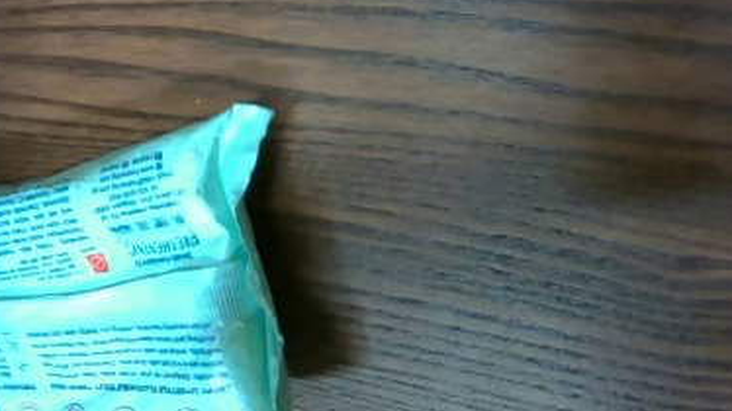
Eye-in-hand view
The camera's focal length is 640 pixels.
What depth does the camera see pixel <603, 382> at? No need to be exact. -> The depth is 14 centimeters.
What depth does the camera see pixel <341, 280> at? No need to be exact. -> The depth is 15 centimeters.
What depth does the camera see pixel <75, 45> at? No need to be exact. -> The depth is 15 centimeters.
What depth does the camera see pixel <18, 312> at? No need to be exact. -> The depth is 15 centimeters.
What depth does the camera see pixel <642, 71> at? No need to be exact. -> The depth is 12 centimeters.
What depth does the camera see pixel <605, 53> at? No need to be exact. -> The depth is 12 centimeters.
